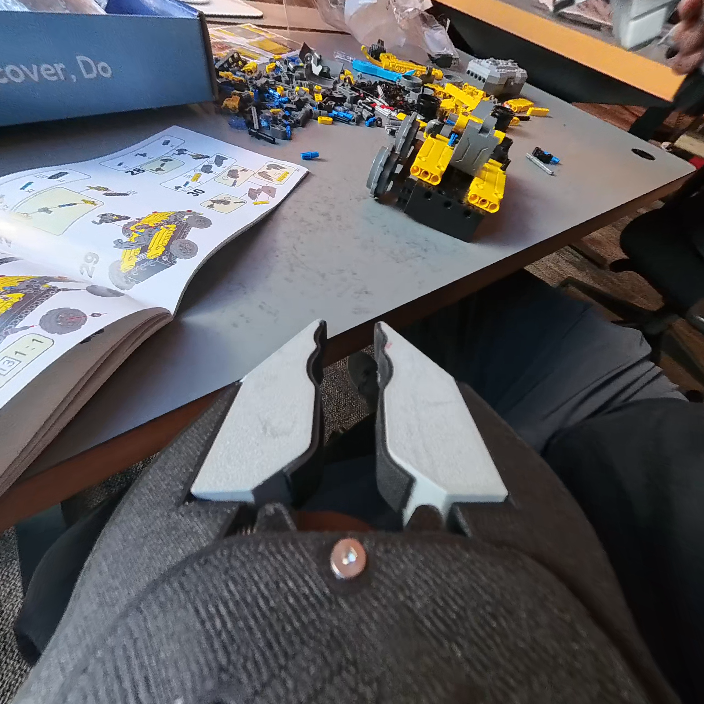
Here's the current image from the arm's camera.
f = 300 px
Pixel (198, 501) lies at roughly 6 cm from the camera.
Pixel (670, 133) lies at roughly 98 cm from the camera.
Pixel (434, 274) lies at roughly 21 cm from the camera.
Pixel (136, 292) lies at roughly 15 cm from the camera.
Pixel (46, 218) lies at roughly 16 cm from the camera.
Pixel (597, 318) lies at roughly 34 cm from the camera.
